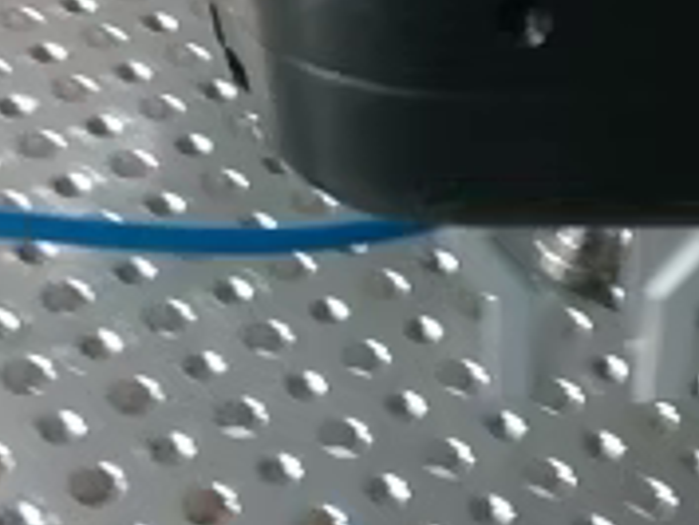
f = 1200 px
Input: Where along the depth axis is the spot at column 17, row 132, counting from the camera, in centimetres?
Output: 27.6 cm
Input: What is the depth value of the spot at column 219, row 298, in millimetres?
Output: 250 mm
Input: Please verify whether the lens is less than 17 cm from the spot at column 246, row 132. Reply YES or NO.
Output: NO
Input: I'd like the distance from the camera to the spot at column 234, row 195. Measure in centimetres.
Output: 27.1 cm
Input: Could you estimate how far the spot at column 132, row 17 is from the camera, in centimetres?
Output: 30.6 cm
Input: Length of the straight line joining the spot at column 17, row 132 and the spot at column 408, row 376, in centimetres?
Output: 10.5 cm
